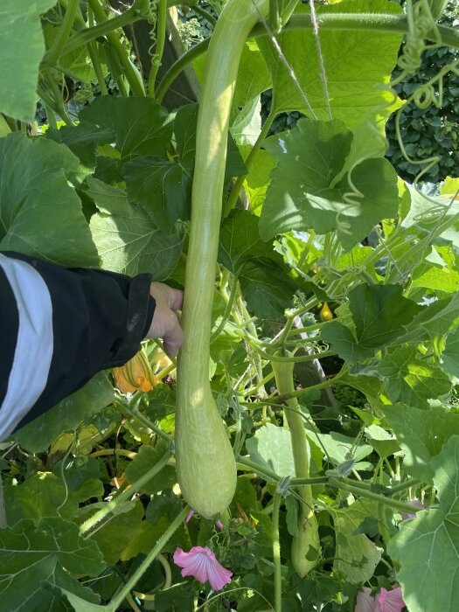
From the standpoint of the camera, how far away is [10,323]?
1.69 feet

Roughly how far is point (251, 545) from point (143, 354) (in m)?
0.38

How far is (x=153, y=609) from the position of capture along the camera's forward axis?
1.11 meters

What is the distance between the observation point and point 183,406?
0.66 m

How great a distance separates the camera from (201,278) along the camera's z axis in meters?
0.66

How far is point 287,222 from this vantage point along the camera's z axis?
0.62m

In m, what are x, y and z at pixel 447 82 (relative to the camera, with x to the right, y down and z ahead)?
(1.39, -1.43, 3.74)

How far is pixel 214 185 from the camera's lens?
636mm

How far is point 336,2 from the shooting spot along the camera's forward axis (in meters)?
0.71

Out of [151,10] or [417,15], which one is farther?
[151,10]

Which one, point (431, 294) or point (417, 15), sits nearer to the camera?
point (417, 15)

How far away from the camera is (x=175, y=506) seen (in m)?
1.01

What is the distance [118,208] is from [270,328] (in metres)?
0.51

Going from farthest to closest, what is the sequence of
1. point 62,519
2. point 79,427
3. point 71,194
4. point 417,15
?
point 79,427 > point 62,519 > point 71,194 > point 417,15

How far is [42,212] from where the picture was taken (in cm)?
58

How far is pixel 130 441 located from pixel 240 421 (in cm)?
59

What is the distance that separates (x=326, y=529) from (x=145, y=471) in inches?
14.4

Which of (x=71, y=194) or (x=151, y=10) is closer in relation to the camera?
(x=71, y=194)

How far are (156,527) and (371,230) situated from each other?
0.76 metres

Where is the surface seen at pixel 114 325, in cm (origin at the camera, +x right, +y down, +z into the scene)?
(-12, 2, 60)

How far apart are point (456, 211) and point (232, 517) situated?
1.98 ft

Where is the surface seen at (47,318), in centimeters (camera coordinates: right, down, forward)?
(-17, 1, 54)

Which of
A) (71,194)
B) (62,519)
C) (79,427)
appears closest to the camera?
(71,194)
